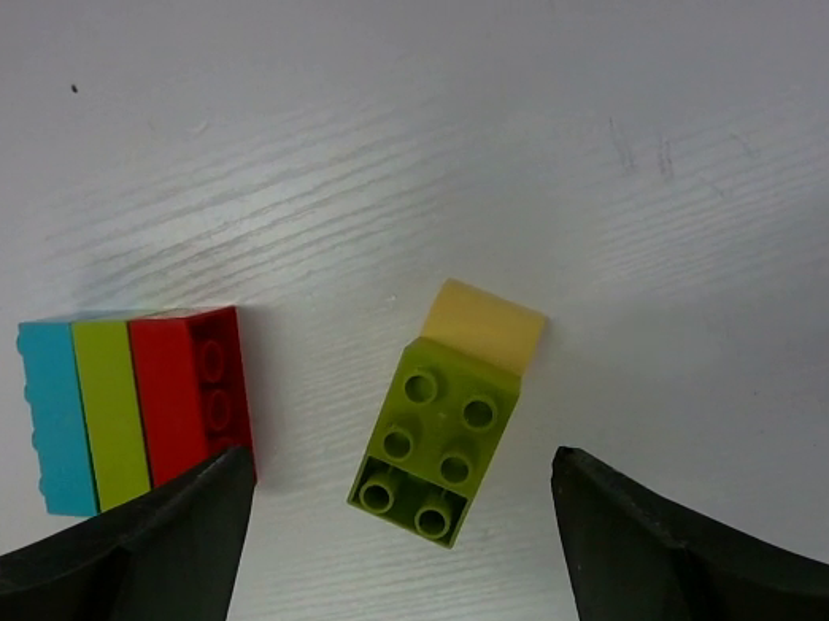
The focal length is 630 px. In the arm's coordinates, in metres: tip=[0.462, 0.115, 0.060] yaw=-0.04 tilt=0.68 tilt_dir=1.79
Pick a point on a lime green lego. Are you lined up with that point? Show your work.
Lime green lego: at (448, 404)
Spot straight below the gripper: (409, 446)
Gap right in the picture: about 0.010 m
Gap up in the picture: about 0.011 m
Picture right, in the arm's axes = (cos(yaw), sin(yaw)) = (cos(-0.04), sin(-0.04)) = (0.999, -0.040)
Picture up, in the arm's axes = (-sin(yaw), cos(yaw)) = (0.040, 0.999)
Move = gap right * picture right + gap up * picture up = 0.010 * (0.999, -0.040) + 0.011 * (0.040, 0.999) = (0.010, 0.011) m
Target = tip + move = (0.462, 0.115) + (0.010, 0.011) = (0.472, 0.126) m
Distance to move = sqrt(0.010^2 + 0.011^2) = 0.015 m
Lined up (within 0.02 m)? 0.015 < 0.02, so yes
